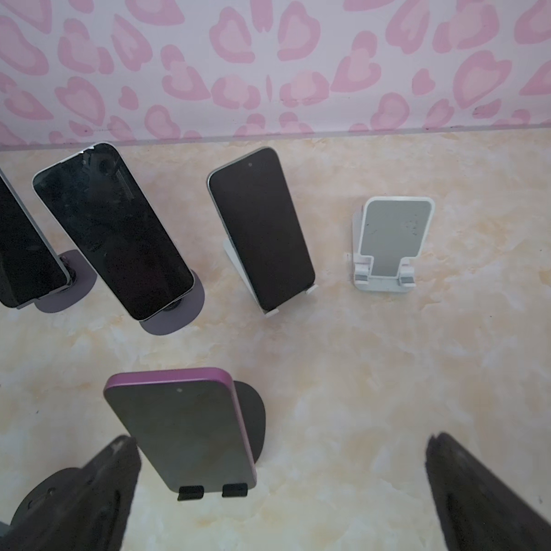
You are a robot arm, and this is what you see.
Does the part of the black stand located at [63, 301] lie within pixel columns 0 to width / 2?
Yes.

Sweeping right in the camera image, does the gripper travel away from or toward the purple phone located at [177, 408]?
Away from.

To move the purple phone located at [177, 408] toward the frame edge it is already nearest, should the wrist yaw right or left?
Right.

